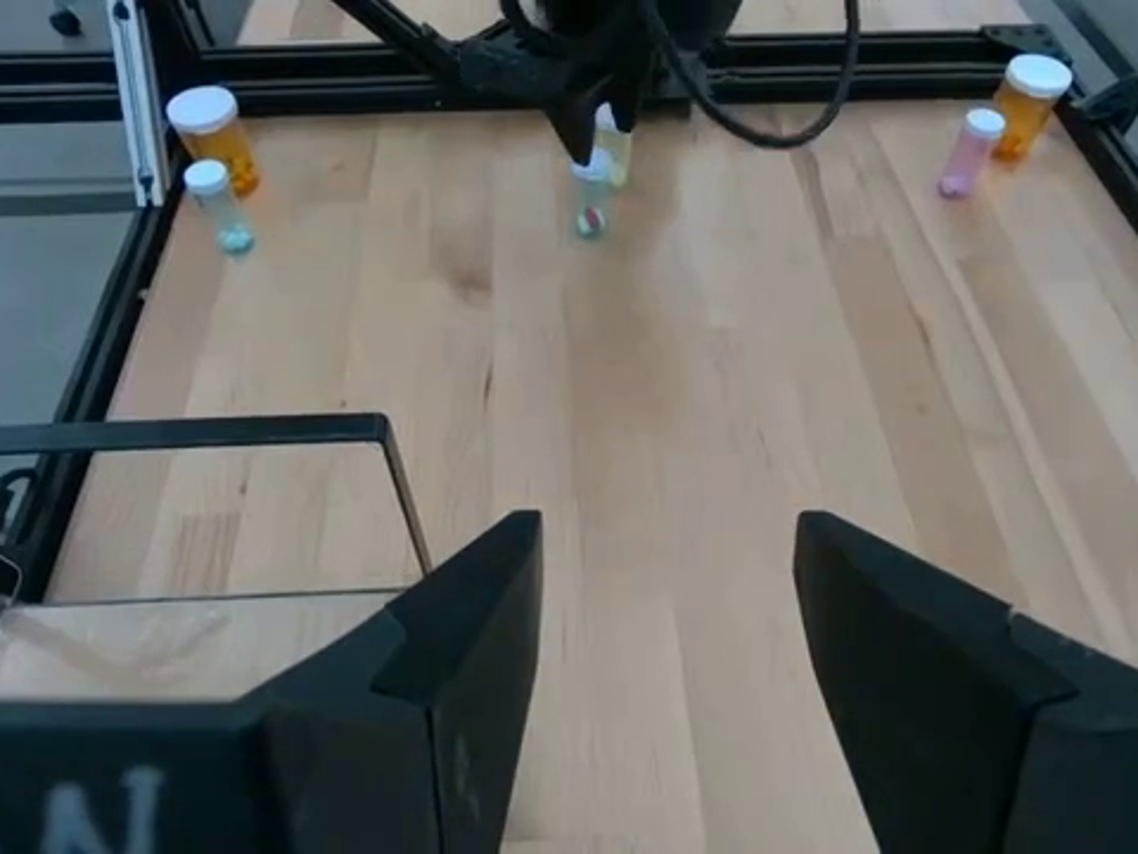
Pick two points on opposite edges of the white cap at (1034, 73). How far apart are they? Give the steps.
True size ≈ 4.5 cm
Opposite edges: (1010, 61), (1065, 89)
Apparent size = √((1065 - 1010)² + (89 - 61)²) = 62 px
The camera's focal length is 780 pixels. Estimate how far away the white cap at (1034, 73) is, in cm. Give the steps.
Distance = focal length × true size / apparent size = 780 × 4.5 / 62 = 56.6 cm
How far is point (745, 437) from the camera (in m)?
0.465
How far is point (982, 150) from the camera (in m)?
0.556
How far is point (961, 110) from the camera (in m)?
0.655
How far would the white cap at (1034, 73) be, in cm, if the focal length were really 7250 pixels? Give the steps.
Distance = focal length × true size / apparent size = 7250 × 4.5 / 62 = 526.2 cm
